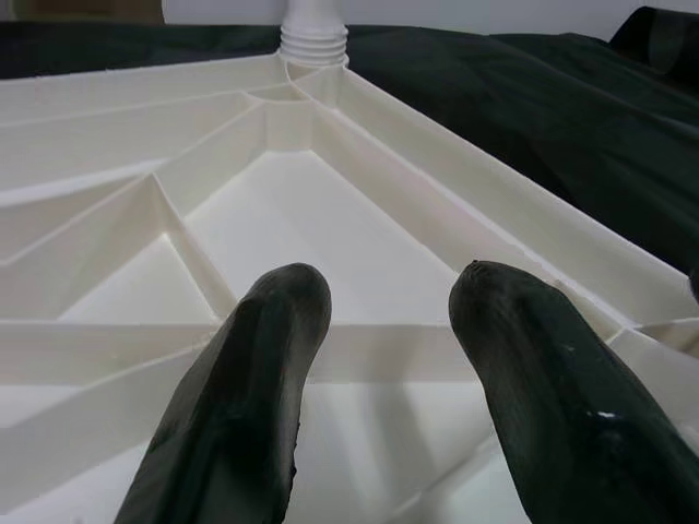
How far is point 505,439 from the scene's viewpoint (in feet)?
0.25

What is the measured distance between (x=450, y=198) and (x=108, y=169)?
17.2 centimetres

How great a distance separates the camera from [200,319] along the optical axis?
16.6cm

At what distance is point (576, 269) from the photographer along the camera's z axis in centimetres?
20.0

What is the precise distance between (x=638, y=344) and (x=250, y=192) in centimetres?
19.0

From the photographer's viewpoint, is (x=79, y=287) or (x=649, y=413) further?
(x=79, y=287)

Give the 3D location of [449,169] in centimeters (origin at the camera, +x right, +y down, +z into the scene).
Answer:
(5.0, -4.8, 23.7)

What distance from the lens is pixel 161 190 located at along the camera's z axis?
19.7 centimetres

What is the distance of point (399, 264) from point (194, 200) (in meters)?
0.11

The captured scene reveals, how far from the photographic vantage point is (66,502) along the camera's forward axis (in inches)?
4.63

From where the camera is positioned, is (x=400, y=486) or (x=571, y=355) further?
(x=400, y=486)

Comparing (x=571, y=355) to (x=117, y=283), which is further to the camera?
(x=117, y=283)

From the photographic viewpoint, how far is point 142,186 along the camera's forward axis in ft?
0.63

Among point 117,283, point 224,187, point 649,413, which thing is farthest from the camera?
point 224,187

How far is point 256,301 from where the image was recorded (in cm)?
7.7

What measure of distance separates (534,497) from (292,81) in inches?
10.58

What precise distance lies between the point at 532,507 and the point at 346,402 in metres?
0.09

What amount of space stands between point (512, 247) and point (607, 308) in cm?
4.6

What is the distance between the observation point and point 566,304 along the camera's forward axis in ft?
0.24

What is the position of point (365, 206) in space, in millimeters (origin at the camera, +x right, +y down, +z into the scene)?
(6, -30, 247)

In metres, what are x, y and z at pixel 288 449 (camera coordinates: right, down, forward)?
(-0.010, 0.030, 0.070)

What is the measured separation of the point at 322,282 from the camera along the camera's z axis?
0.10m

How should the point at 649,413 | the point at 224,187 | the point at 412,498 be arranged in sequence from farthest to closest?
the point at 224,187, the point at 412,498, the point at 649,413
